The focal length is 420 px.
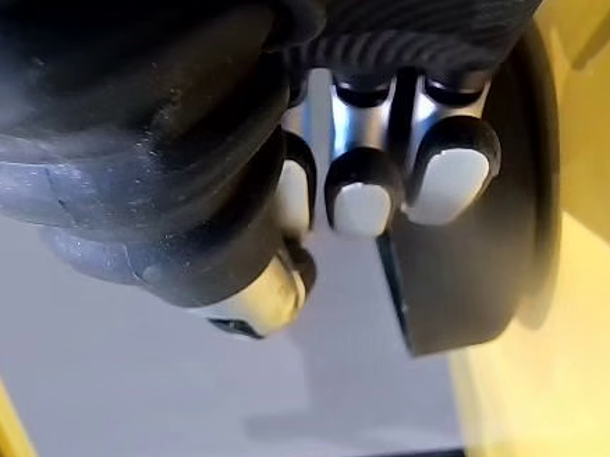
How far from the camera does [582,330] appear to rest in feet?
0.410

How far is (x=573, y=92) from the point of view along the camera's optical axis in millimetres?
120

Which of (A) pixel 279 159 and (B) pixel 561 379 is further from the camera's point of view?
(B) pixel 561 379

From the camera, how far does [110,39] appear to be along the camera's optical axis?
0.148 ft

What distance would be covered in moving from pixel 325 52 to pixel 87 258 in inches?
2.44

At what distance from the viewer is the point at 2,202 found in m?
0.062

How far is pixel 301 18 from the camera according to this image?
64mm

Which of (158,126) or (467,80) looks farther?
(467,80)

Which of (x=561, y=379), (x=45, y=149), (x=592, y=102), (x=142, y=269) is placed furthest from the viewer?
(x=561, y=379)

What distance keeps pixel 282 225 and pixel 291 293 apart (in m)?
0.019

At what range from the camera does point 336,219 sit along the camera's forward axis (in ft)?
0.396

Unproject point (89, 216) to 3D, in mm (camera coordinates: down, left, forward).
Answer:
(-2, 32, 62)

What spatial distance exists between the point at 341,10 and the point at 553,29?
0.086 metres

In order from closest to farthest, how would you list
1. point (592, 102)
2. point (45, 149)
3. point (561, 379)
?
point (45, 149)
point (592, 102)
point (561, 379)

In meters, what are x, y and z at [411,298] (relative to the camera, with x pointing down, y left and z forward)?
(0.026, -0.039, 0.158)

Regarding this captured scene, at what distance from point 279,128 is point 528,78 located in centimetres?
10.2

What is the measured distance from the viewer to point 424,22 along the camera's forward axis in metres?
0.079

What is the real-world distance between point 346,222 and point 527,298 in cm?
8.4

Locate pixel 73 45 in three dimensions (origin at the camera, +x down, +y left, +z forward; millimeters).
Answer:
(-19, 24, 44)

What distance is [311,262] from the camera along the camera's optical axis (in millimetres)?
124

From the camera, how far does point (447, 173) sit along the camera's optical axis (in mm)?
111

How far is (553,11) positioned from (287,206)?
9.5cm
